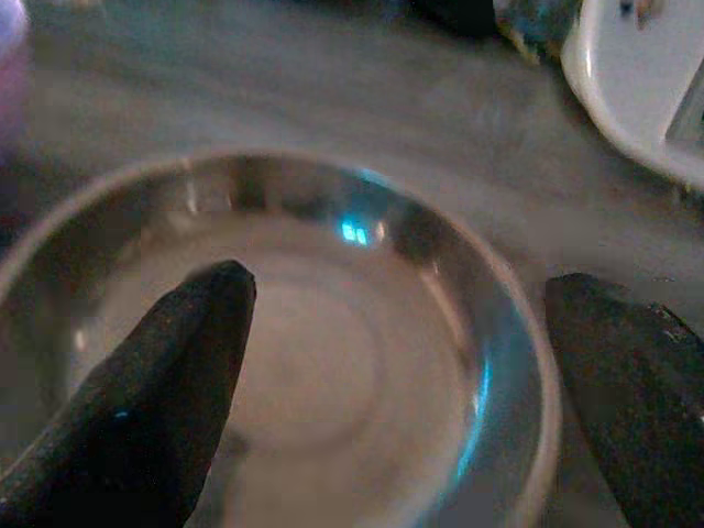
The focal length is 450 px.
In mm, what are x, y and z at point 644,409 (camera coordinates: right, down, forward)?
(44, 23, 67)

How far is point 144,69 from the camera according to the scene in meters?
0.246

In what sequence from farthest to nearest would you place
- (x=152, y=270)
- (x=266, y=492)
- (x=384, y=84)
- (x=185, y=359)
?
(x=384, y=84)
(x=152, y=270)
(x=266, y=492)
(x=185, y=359)

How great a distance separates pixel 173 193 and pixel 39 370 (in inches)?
3.04

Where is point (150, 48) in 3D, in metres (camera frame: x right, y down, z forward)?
(-0.121, -0.126, 0.262)

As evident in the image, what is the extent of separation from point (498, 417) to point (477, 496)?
27mm

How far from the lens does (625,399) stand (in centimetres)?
7.1

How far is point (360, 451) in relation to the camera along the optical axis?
132 millimetres

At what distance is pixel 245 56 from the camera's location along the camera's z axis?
28.4 cm

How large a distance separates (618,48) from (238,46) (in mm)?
236

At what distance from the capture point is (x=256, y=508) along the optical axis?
0.114m

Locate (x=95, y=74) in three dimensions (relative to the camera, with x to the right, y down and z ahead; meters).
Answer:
(-0.136, -0.097, 0.230)

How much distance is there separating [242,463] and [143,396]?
7.4cm

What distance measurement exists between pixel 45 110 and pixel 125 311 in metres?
0.121

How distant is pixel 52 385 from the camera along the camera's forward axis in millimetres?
122

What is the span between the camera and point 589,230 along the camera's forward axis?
0.793ft

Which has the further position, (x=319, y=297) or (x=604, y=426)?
(x=319, y=297)

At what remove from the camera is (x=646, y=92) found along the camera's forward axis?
0.850ft

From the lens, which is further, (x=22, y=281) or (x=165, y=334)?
(x=22, y=281)

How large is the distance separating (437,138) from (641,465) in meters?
0.230

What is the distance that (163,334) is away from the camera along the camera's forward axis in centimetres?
6.6

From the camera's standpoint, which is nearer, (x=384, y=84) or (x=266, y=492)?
(x=266, y=492)

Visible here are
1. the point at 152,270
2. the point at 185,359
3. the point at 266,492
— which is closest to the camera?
the point at 185,359
